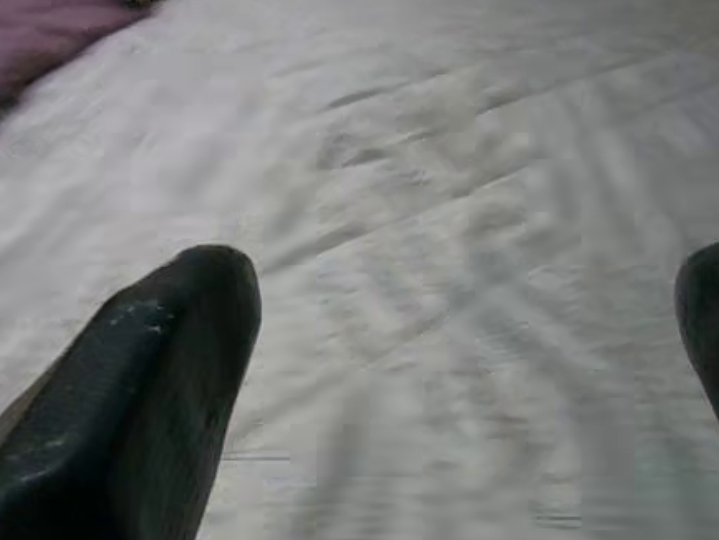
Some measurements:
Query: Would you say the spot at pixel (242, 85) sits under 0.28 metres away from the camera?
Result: No.
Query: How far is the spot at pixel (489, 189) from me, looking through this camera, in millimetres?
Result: 511 millimetres.
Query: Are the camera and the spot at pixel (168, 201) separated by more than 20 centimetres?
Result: Yes.
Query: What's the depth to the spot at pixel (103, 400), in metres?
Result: 0.064 metres.
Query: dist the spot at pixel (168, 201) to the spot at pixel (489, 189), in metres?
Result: 0.236 metres.
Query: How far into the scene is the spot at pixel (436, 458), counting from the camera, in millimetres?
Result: 314 millimetres.
